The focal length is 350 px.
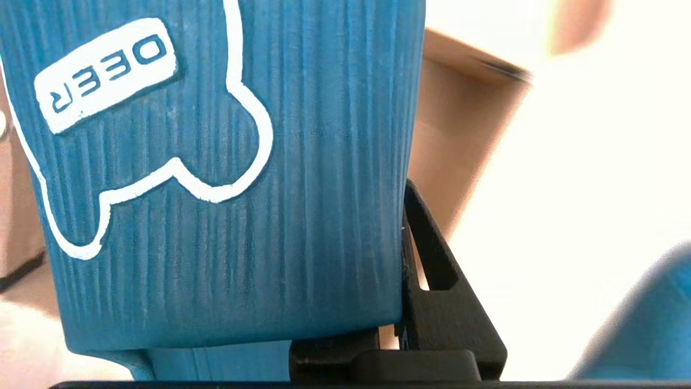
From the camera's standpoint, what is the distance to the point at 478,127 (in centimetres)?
27.3

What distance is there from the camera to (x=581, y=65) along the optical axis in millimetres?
255

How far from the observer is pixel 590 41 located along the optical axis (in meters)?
0.25

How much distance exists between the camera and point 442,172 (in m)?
0.29

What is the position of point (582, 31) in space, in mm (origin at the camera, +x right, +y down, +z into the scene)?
(169, -118, 247)

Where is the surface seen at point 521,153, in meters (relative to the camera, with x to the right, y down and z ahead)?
(0.141, -0.035, 0.282)

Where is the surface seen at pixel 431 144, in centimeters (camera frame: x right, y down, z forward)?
(7.0, -4.3, 29.0)

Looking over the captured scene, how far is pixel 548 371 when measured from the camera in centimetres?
35.1

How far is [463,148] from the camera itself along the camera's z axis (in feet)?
0.92

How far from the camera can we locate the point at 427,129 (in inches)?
11.29

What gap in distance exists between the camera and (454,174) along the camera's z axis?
281mm

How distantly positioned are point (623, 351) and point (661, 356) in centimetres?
3.4

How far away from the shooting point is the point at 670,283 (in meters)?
0.31
